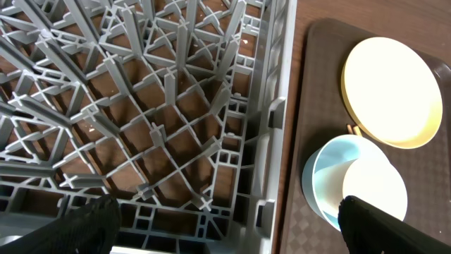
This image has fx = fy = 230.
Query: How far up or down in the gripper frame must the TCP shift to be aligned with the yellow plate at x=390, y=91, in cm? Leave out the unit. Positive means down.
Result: 4.0
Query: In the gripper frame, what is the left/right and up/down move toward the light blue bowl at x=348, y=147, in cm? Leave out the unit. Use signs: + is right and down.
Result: [16.1, 8.5]
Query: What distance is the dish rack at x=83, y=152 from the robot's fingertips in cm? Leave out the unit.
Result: 22.6
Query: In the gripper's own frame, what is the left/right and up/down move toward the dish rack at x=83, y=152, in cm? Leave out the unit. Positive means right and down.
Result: [-16.1, 6.5]
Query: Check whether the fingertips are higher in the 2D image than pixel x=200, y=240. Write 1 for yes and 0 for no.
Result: 1
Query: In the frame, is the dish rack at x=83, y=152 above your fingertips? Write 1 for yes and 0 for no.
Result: 1
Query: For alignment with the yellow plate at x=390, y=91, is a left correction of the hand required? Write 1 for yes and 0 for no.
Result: 0
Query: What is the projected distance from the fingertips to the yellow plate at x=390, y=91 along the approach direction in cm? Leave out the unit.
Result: 29.4
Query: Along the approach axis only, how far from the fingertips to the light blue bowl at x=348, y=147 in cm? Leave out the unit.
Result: 18.9
